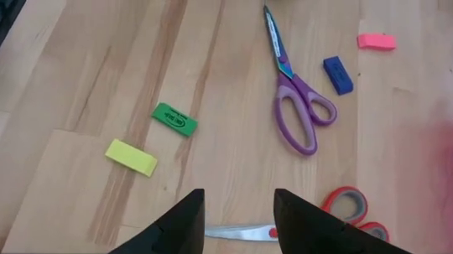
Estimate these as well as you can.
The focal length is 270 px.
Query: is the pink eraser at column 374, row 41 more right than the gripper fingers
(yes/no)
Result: yes
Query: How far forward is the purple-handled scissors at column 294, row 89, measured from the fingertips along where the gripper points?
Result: 8.9 in
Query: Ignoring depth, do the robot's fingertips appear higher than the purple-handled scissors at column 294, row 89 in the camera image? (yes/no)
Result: no
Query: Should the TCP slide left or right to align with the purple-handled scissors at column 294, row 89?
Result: right
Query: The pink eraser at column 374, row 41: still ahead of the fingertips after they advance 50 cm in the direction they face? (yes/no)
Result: no
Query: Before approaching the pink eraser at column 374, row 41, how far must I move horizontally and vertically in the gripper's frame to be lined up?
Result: 8.1 in right; 2.7 in up
